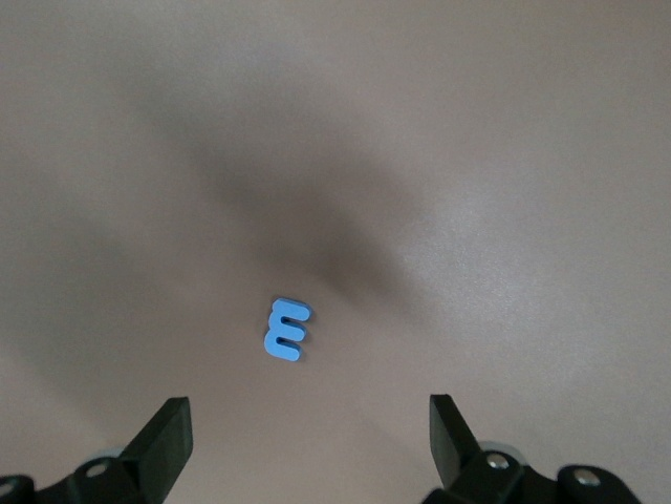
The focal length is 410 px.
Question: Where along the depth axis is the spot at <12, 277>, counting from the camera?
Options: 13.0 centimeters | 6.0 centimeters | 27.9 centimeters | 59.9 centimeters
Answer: 27.9 centimeters

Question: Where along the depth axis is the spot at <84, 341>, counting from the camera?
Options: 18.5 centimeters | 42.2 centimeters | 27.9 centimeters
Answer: 27.9 centimeters

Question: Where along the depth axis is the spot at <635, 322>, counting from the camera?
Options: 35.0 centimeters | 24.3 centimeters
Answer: 24.3 centimeters

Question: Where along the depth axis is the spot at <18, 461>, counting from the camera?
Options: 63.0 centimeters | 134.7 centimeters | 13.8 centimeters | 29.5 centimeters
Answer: 29.5 centimeters

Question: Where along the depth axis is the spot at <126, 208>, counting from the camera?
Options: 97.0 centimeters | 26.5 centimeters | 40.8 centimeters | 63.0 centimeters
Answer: 26.5 centimeters

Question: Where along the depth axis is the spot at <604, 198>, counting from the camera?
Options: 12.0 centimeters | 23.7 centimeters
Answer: 23.7 centimeters

